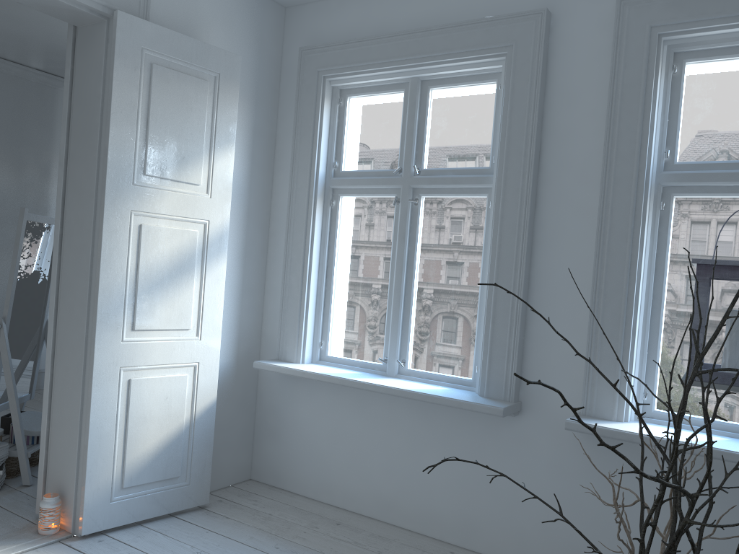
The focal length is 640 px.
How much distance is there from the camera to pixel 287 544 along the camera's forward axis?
297cm

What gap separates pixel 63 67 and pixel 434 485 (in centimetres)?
461

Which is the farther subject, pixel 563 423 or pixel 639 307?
pixel 563 423

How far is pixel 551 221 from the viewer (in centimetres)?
290

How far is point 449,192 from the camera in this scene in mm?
3240

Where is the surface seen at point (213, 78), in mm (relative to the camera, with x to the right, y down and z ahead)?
(-777, -1044, 3182)

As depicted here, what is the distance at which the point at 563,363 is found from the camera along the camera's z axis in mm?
2855

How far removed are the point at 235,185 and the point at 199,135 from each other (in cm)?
46

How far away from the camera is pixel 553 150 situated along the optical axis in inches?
114

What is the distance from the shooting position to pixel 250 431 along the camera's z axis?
381 centimetres

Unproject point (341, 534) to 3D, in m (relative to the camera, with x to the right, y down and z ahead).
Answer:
(-0.14, 1.20, 3.13)

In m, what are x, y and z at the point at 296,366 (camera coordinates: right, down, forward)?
(-0.40, 0.42, 3.46)

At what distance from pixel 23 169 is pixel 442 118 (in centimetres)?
408

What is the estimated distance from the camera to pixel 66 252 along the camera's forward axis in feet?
9.71

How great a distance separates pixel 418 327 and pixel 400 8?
1.68 m

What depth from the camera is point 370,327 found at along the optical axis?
350 cm

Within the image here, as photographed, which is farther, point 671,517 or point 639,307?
point 639,307

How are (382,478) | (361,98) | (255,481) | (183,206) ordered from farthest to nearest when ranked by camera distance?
(255,481), (361,98), (382,478), (183,206)

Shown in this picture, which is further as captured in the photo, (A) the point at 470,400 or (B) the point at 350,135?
(B) the point at 350,135

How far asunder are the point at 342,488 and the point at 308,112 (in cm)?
209

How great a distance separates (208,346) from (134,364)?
41 cm

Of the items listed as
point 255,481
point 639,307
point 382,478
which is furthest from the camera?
point 255,481

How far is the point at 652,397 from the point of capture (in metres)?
2.71
